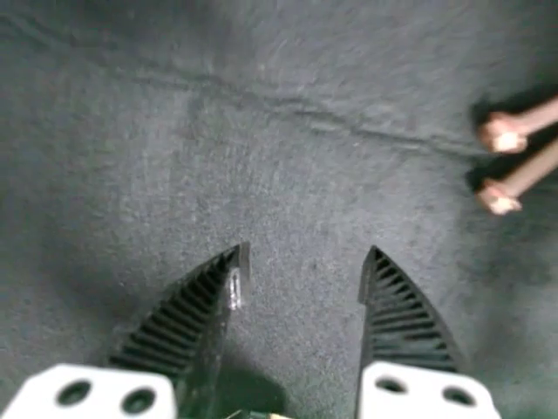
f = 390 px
(1) Please determine how far apart pixel (318,195) and pixel (418,231) are. Report lengths in centimeters. Just the number.
Solution: 5.8
(2) the depth at pixel (474,281) in centimeters? Just the number.
Solution: 22.4
(3) What's the straight distance from pixel (499,210) over to pixel (175,33) in centimeters? Just the number.
Solution: 17.1
(4) Say the depth of pixel (51,164). Report lengths in centimeters. Just the number.
Solution: 19.5
